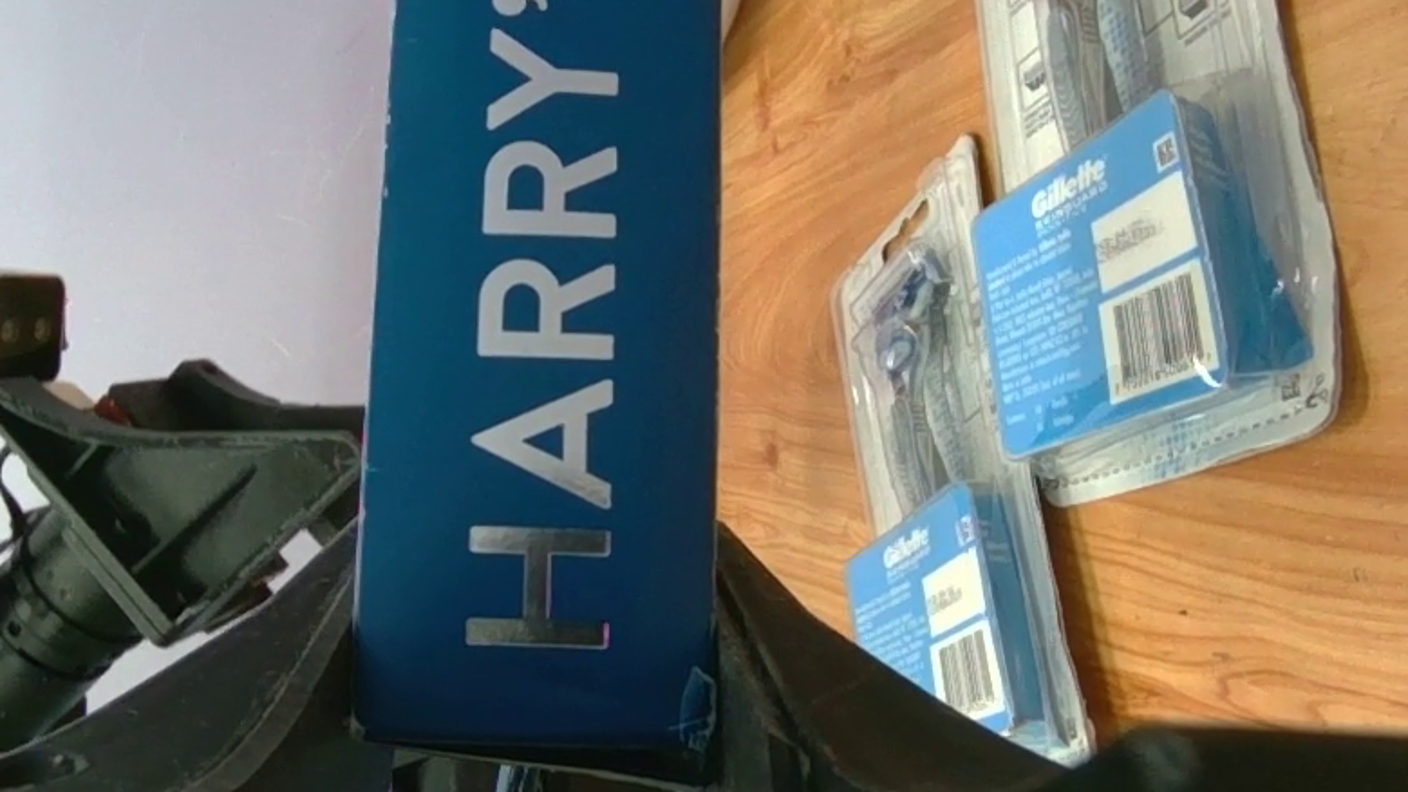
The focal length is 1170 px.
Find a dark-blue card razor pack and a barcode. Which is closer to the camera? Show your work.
Dark-blue card razor pack: pixel (537, 525), depth ≈ 10.6 cm
Barcode: pixel (1155, 322), depth ≈ 25.7 cm
Depths: 10.6 < 25.7
Closer to the camera: dark-blue card razor pack
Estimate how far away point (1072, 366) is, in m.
0.285
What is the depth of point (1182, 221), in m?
0.250
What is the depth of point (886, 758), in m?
0.073
